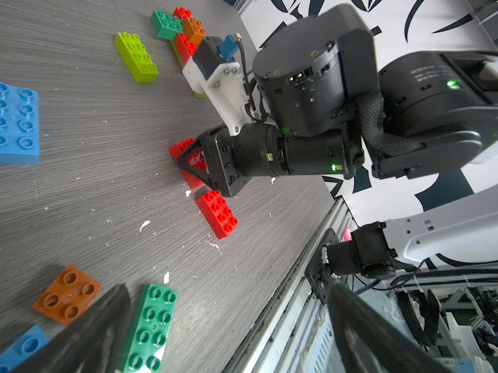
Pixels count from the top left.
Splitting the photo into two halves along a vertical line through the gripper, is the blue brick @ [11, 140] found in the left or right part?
Left.
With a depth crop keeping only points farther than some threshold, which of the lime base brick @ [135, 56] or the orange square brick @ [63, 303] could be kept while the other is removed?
The lime base brick.
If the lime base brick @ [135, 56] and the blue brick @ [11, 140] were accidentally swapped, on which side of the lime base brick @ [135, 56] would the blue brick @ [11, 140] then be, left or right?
Right.
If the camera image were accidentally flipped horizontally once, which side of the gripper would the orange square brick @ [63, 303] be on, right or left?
Right.
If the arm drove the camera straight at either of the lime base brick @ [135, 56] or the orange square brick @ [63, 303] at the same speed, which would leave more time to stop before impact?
The lime base brick.
